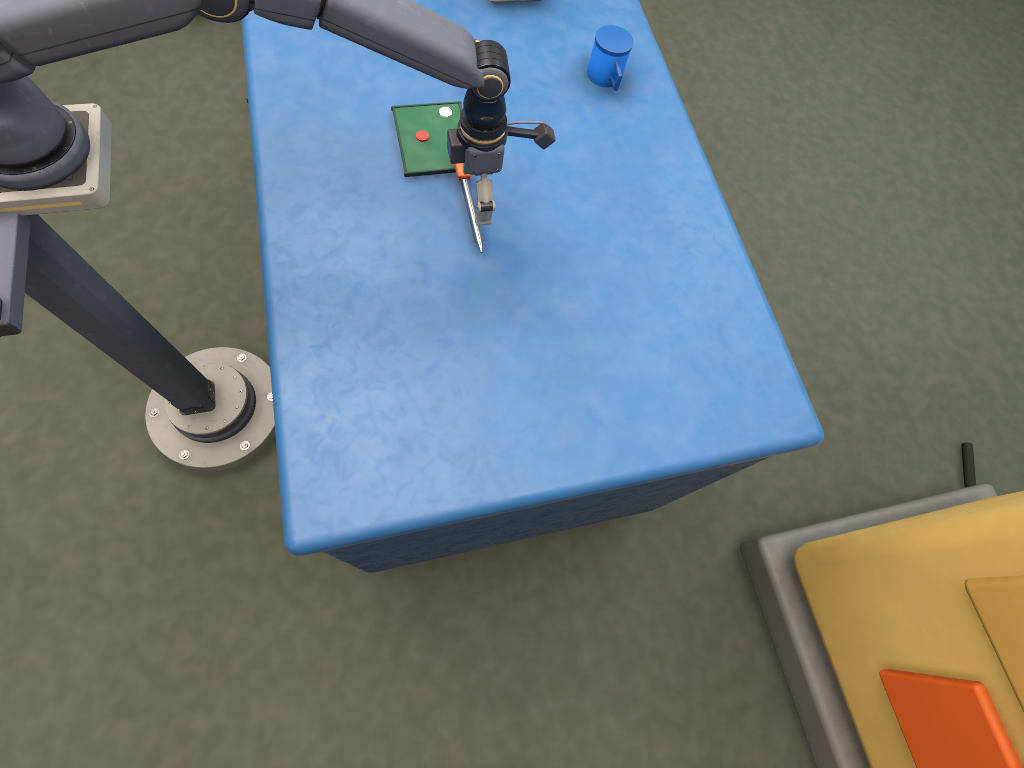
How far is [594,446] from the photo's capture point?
32.40 inches

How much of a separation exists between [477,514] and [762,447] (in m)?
0.44

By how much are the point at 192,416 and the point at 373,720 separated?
91.2cm

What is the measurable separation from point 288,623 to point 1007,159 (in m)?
3.28

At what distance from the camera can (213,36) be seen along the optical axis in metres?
2.15

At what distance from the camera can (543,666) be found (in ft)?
4.86

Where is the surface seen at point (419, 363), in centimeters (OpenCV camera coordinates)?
(-13.8, -3.1, 83.9)

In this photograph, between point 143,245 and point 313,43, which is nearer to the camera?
point 313,43

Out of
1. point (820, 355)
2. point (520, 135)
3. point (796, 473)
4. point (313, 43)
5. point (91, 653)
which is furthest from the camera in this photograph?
point (820, 355)

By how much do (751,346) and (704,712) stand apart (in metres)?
1.09

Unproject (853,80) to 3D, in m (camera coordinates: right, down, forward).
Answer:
(1.511, -1.343, 2.487)

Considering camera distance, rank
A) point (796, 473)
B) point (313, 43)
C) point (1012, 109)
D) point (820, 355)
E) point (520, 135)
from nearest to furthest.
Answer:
point (520, 135), point (313, 43), point (796, 473), point (820, 355), point (1012, 109)

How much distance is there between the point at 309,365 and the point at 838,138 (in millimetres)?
2460

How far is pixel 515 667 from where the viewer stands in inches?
57.94

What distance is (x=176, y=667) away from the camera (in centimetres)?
138.4

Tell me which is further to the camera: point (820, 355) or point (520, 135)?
point (820, 355)

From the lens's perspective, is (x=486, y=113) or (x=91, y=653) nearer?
(x=486, y=113)

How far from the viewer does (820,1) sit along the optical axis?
8.755 feet

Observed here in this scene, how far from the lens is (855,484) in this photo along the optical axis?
1.77m

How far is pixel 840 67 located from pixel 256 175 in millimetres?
2682

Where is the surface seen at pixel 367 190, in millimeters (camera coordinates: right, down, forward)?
(-242, -325, 942)

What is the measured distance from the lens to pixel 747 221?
211.9 cm

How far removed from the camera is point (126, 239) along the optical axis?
1793 millimetres
